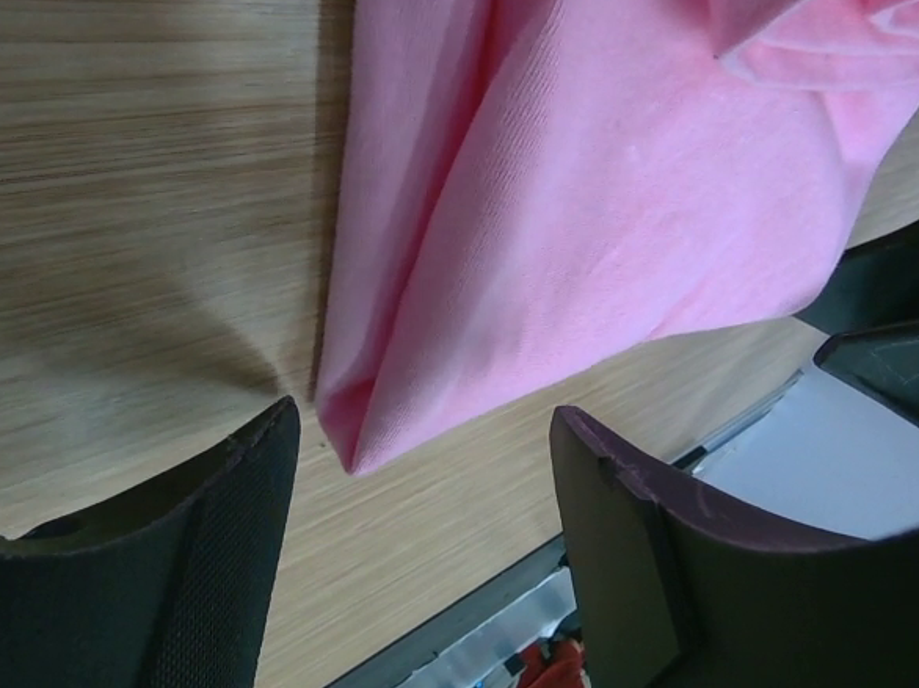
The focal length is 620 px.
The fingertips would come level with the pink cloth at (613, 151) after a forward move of 0.9 in.
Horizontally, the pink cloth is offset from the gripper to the right.
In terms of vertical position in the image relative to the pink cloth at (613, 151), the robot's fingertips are further down.
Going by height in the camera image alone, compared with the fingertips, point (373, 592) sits lower.
